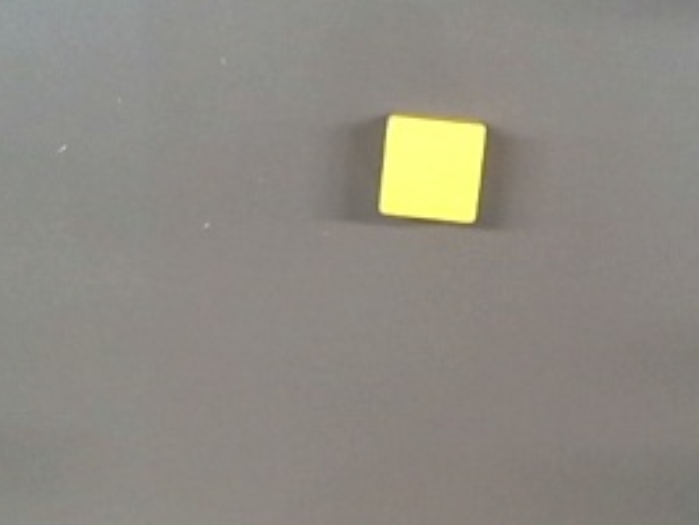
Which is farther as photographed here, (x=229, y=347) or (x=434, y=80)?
(x=229, y=347)

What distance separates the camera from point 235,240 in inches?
22.62

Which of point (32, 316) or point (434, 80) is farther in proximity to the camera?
point (32, 316)

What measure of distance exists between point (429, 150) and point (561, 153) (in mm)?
88

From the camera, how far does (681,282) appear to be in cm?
56.2

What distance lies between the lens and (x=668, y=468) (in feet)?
1.910

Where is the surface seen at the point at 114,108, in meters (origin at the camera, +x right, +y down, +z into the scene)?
(-0.129, -0.084, 0.566)

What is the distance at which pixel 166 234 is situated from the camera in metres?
0.577

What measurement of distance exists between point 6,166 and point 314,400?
0.218m

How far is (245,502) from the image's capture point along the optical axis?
0.604 meters

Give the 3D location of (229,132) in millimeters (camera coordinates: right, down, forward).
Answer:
(-65, -71, 564)

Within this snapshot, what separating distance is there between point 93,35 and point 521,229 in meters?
0.256

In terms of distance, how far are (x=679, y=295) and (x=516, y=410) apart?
11.2cm

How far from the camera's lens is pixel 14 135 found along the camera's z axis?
57.2 cm

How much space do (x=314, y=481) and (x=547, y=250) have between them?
0.631 feet

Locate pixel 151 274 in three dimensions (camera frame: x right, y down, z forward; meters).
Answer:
(-0.112, 0.007, 0.581)

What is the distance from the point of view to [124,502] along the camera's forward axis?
60.9 centimetres

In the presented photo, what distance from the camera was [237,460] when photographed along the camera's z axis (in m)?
0.599

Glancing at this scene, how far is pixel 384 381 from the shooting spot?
0.584 metres

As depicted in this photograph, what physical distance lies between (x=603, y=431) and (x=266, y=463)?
0.647 feet
